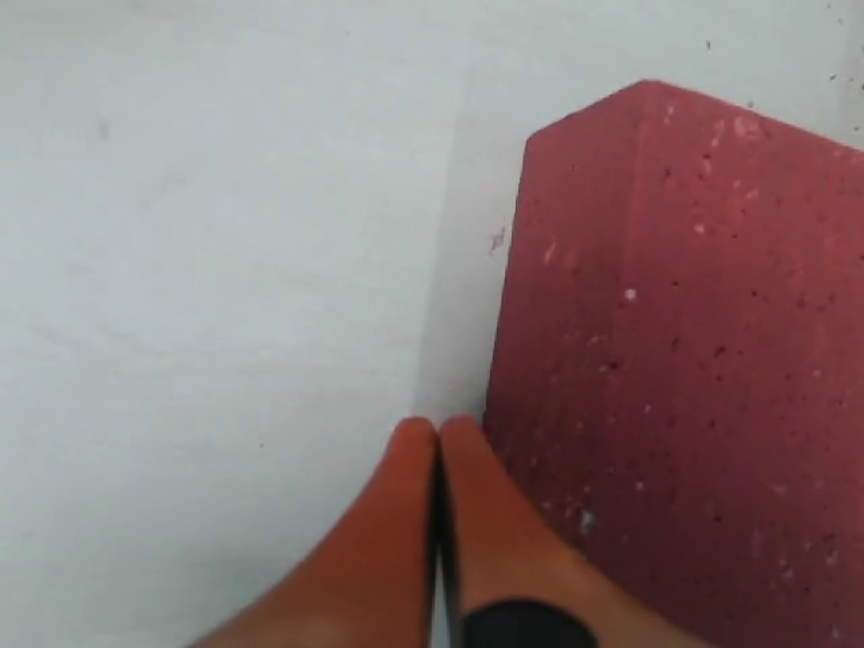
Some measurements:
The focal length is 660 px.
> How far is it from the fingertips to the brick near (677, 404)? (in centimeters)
5.3
